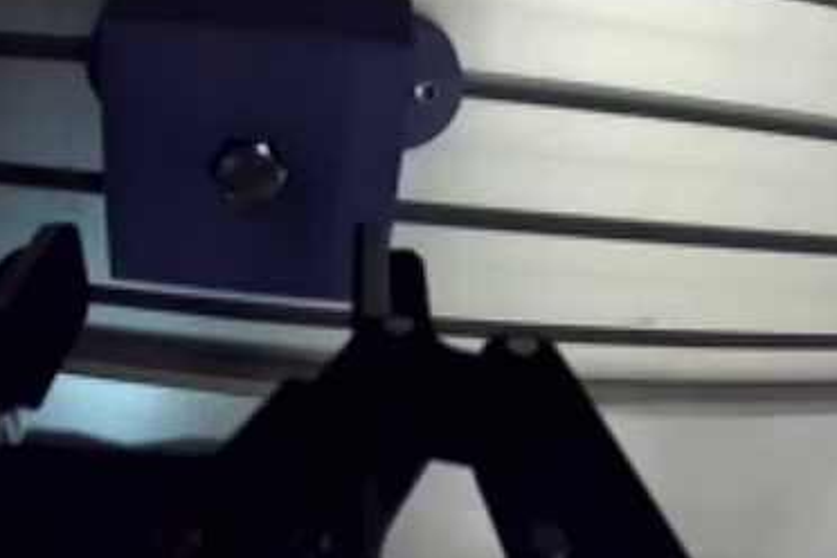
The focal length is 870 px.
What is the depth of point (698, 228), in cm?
31.1
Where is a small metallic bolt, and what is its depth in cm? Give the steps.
Location: (248, 172)
Opposite edges: (228, 145), (269, 202)
Apparent span = sqrt((269 - 228)^2 + (202 - 145)^2) = 70 px
Real span ≈ 1.7 cm
Distance from the camera = focal length * real span / apparent span = 870 * 1.7 / 70 = 21.1 cm
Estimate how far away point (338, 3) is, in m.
0.218
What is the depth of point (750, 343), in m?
0.337
